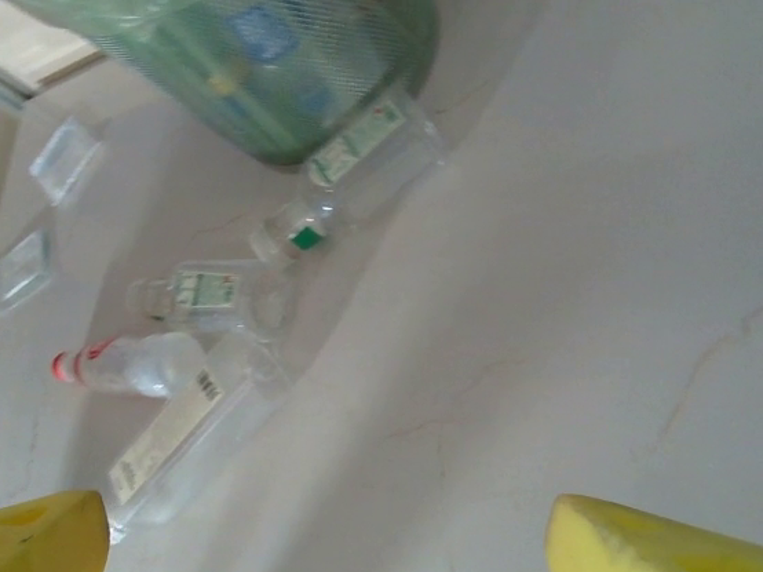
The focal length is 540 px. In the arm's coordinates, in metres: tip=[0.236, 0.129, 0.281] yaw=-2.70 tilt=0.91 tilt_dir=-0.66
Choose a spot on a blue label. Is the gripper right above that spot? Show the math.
Blue label: at (265, 35)
Going straight down, the gripper lands at: (555, 511)
Error right in the image ≈ -0.115 m
Error up in the image ≈ 0.280 m
Image right, in the arm's axes = (cos(yaw), sin(yaw)) = (cos(-2.70), sin(-2.70)) = (-0.904, -0.427)
Image up, in the arm's axes = (-sin(yaw), cos(yaw)) = (0.427, -0.904)
Move = error right · image right + error up · image up = -0.115 · (-0.904, -0.427) + 0.280 · (0.427, -0.904) = (0.224, -0.204) m
Goal = tip + move = (0.236, 0.129) + (0.224, -0.204) = (0.460, -0.075) m
Length of the move = √(0.224² + (-0.204)²) = 0.303 m
Lined up (within 0.02 m)? 0.303 ≥ 0.02, so no
